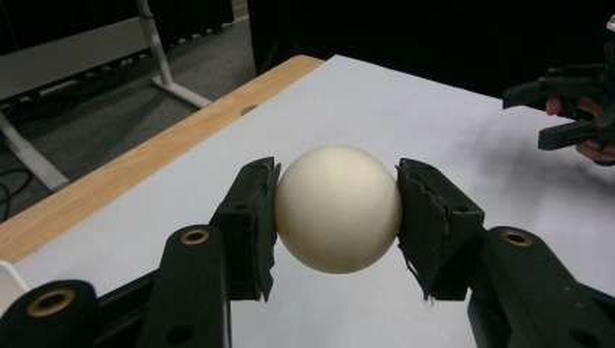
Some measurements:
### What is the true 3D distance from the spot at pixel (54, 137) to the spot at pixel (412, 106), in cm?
About 173.6 cm, straight-line.

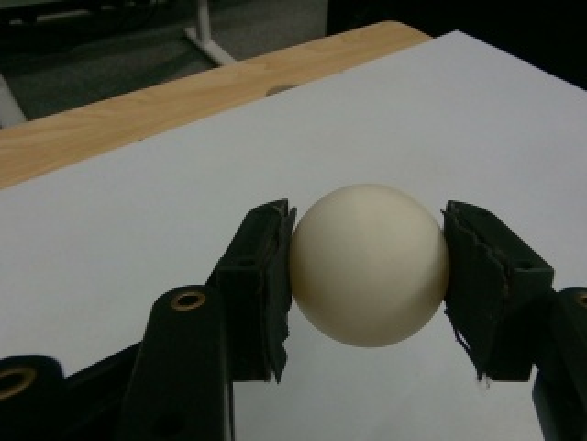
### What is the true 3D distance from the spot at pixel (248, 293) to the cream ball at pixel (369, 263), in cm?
About 2.6 cm, straight-line.

